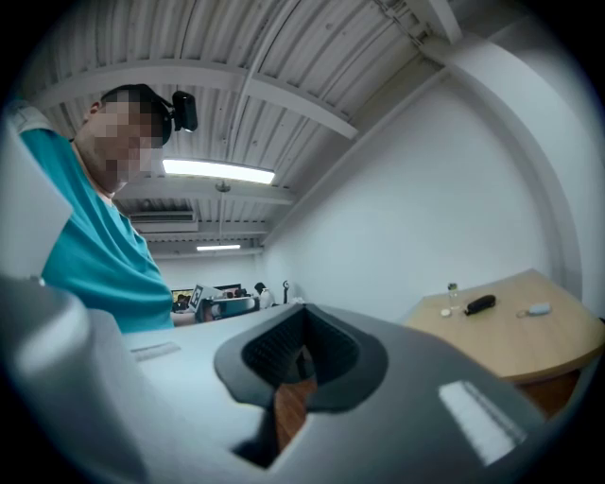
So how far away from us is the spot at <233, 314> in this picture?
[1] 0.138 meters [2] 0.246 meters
2
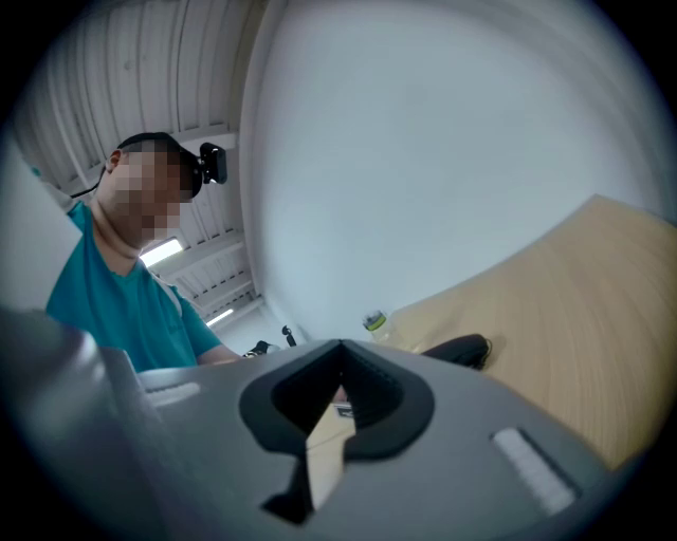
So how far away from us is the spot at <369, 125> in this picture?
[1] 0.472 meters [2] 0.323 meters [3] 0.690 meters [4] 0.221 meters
1
